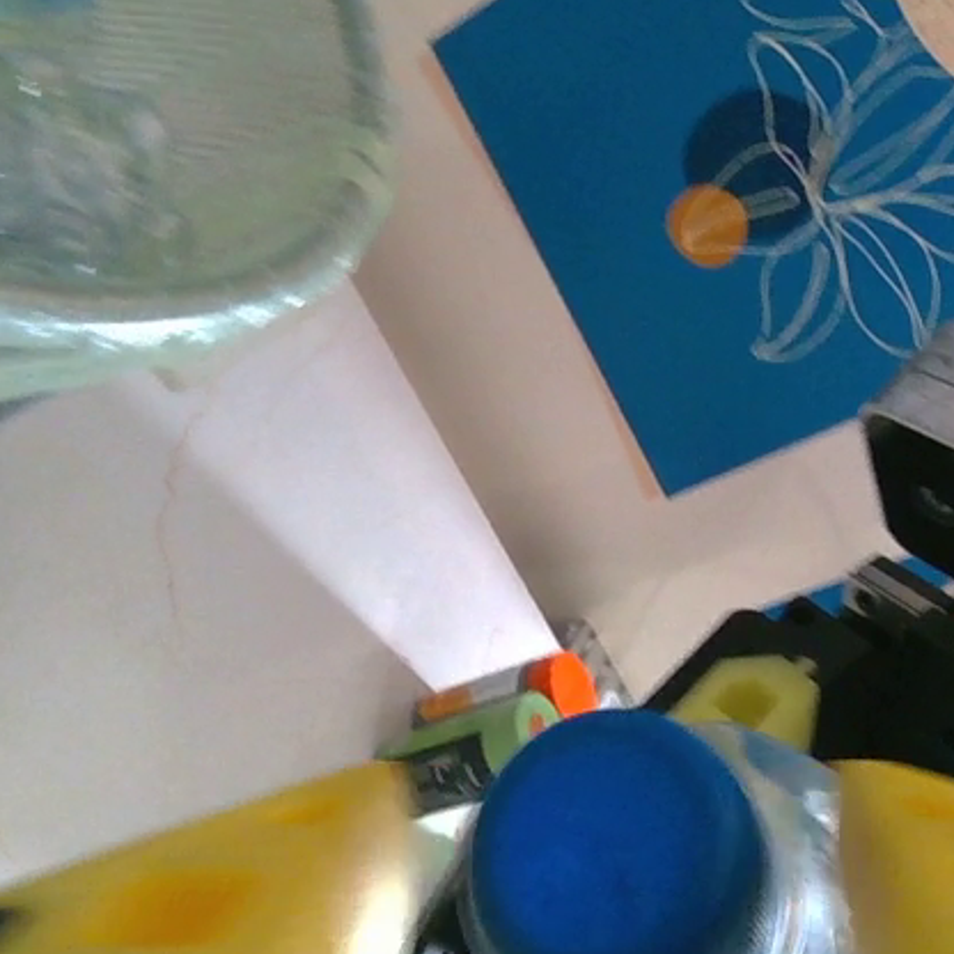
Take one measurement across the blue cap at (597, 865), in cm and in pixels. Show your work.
Actual span ≈ 2.9 cm
Endpoints: (471, 865), (764, 865)
Apparent span = 764 - 471 = 293 px
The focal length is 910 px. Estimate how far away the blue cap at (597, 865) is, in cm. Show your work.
Distance = focal length * actual span / apparent span = 910 * 2.9 / 293 = 9.0 cm
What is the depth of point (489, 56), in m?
0.695
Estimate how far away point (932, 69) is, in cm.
62.4
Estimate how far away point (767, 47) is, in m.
0.646
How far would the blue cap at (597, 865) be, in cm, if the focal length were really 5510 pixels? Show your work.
Distance = focal length * actual span / apparent span = 5510 * 2.9 / 293 = 54.5 cm
